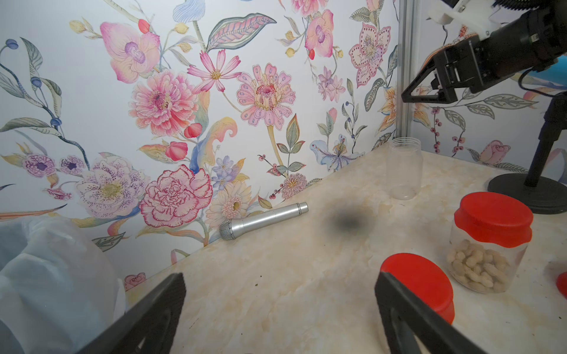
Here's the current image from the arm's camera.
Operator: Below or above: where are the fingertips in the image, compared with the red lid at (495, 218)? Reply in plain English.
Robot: The fingertips appear below the red lid at (495, 218) in the image.
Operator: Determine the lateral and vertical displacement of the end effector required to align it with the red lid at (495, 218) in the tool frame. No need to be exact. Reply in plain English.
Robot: To line the gripper up with the red lid at (495, 218) in its own frame, it should move 26 cm to the right and 7 cm down.
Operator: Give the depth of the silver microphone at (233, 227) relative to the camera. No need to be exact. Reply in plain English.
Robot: Estimated at 50 cm.
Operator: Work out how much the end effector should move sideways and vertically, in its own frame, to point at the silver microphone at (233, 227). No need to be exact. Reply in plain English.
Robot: Go 12 cm to the left and 25 cm down.
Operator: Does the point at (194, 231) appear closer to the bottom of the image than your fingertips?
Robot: No.
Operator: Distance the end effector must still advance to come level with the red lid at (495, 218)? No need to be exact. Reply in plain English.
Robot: It's 13 cm.
